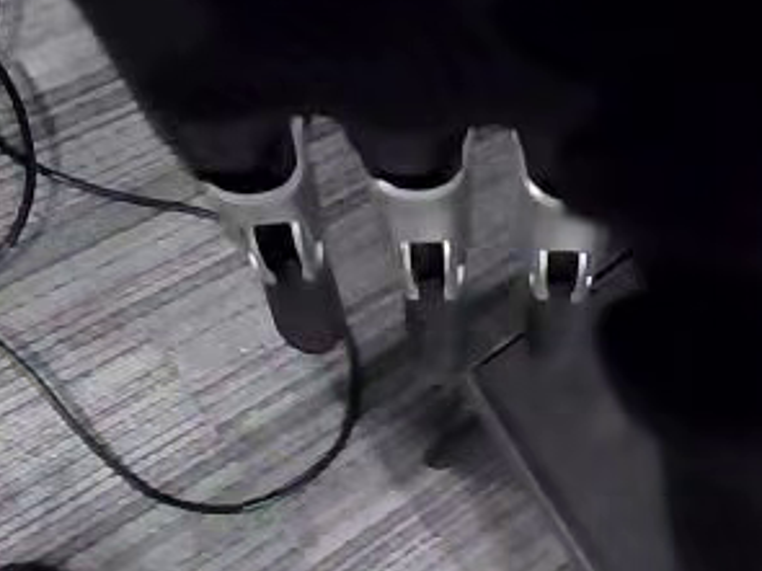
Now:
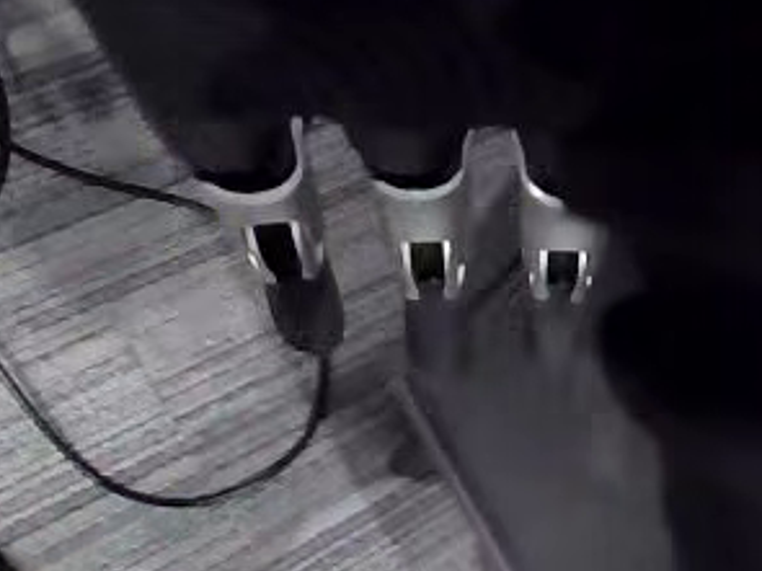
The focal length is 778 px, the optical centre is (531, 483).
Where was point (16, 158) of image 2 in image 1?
[41, 179]
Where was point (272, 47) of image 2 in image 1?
on the gripper
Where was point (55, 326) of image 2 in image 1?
[93, 344]
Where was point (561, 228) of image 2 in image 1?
on the gripper
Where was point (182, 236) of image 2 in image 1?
[208, 248]
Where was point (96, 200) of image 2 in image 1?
[122, 216]
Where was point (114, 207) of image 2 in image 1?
[140, 223]
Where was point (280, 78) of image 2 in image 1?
on the gripper
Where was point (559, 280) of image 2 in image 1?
on the gripper
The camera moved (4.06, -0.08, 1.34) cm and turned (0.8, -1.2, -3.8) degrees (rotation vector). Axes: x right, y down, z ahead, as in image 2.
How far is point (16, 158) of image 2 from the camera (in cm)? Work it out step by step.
Match in image 1: (41, 179)
Lens distortion: small
Without the rotation = (41, 179) rotated by (-0.8, 1.2, 3.8) degrees = (86, 165)
Parallax in x = 86 - 16 = 70 px
Pixels from centre = 86 - 531 = -445 px
Depth = (focal length × move right - pixels from centre × move ahead) / parallax = (778 × 4.06 - (-445) × 1.34) / 70 = (3158.68 - (-596.3)) / 70 = 3754.98 / 70 = 53.6 cm
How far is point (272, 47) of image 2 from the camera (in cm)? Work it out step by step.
Match in image 1: it moves with the camera, so can't triangulate
Depth ≈ 6.5 cm
